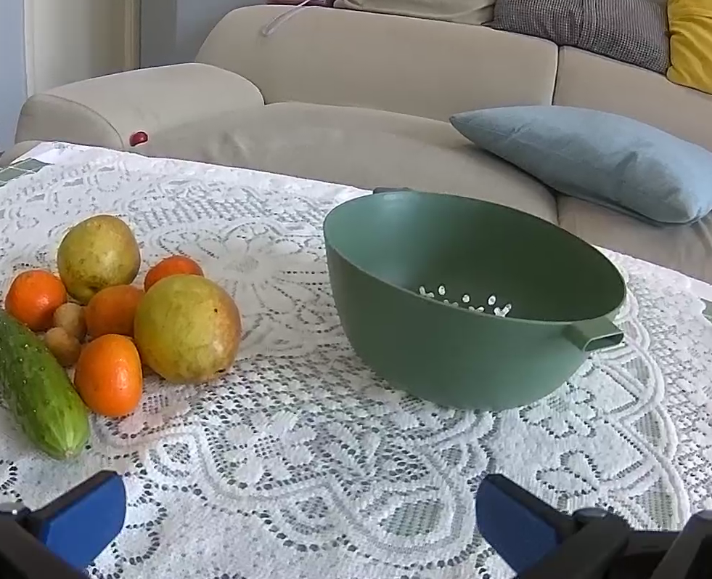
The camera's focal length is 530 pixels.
**Along the viewing direction, how far away is pixel (x=107, y=389)?**
Close to 0.259 m.

**Along the viewing direction, how far away is pixel (x=95, y=443)?**
Close to 0.259 m.

**Along the viewing direction, how far away is pixel (x=644, y=516)?**
Close to 0.253 m.

**Along the viewing direction, how far away is pixel (x=68, y=131)?**
Close to 0.922 m.

**Along the viewing direction, how far away is pixel (x=263, y=90)?**
Close to 1.429 m.

**Along the viewing direction, how far away is pixel (x=528, y=70)?**
Close to 1.260 m.

**How far into the scene is pixel (x=69, y=421), counting from the camera?**
The camera is 0.234 m from pixel (x=69, y=421).

